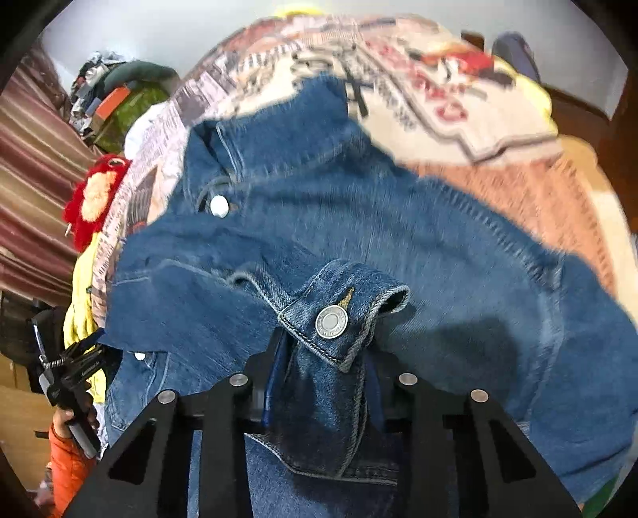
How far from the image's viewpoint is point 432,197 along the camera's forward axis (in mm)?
149

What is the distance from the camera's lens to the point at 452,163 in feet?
0.569

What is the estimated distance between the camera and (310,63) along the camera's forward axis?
0.225 meters

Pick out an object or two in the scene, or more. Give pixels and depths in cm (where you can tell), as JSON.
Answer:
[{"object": "printed bedspread", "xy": [458, 116], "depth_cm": 18.0}, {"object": "pale wall", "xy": [159, 28]}, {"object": "dark bag", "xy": [514, 52]}, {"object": "denim jacket", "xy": [419, 238], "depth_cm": 14.9}]

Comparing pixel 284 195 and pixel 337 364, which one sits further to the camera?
pixel 284 195

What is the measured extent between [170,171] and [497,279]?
0.402m

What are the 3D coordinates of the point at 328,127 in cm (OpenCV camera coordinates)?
(0.5, -10.9, 16.7)

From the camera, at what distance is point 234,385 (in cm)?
7.3

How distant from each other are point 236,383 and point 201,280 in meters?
0.122

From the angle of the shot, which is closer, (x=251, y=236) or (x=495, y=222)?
(x=495, y=222)

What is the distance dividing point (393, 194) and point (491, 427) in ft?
0.486

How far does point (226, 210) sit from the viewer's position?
7.61 inches

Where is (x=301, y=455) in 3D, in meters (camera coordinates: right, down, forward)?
(-0.011, 0.098, 0.101)

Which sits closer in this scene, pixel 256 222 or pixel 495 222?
pixel 495 222

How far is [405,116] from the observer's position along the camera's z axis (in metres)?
0.192

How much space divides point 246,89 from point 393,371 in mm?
376

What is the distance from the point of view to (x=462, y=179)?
0.547 ft

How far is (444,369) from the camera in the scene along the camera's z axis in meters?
0.121
